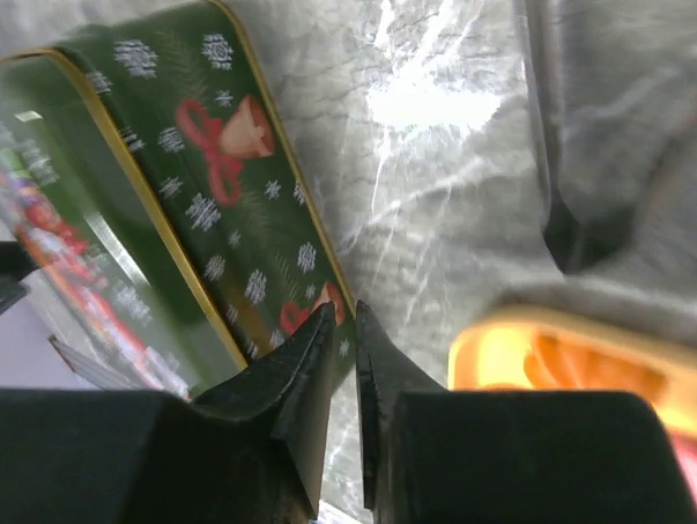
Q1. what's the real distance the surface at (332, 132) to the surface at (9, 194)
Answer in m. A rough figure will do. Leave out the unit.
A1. 0.11

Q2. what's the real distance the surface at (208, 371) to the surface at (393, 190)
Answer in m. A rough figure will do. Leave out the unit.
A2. 0.09

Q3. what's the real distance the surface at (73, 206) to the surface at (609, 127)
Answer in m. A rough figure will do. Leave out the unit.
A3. 0.15

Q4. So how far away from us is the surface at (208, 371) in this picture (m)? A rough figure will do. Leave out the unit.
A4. 0.16

